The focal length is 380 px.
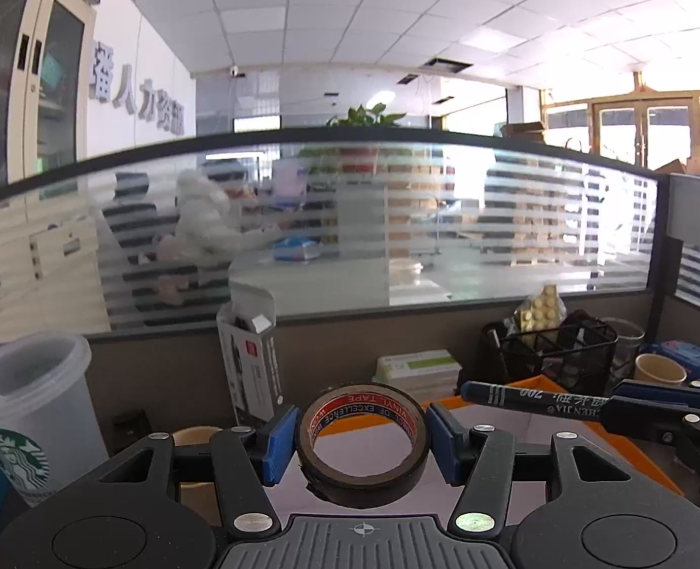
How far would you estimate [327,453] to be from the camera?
29.3 centimetres

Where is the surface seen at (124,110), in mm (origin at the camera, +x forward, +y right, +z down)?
(2145, -1605, -1273)

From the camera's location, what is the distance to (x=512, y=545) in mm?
46

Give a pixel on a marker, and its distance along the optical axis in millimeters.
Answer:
(532, 399), 187 millimeters

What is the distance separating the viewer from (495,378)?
43.1 centimetres

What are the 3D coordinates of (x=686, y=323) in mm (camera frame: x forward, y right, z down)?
(470, 595, 52)

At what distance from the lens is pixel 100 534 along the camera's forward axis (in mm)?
43

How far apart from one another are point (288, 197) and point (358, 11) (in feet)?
10.976

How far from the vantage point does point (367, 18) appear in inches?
114.80

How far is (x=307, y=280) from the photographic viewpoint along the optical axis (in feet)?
1.438

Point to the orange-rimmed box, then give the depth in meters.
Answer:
(638,457), 0.208 meters

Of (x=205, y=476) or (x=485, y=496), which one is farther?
(x=205, y=476)

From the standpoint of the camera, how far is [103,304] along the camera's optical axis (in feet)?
1.310

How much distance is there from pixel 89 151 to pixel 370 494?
2382 millimetres

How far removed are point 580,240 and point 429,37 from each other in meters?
3.879

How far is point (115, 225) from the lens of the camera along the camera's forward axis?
0.379m

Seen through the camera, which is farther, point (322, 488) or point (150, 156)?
point (150, 156)

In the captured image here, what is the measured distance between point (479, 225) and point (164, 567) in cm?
47.2

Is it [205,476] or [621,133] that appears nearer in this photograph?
[205,476]

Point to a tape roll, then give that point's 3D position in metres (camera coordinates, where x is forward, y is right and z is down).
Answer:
(362, 445), at (0.299, 0.010, 0.135)
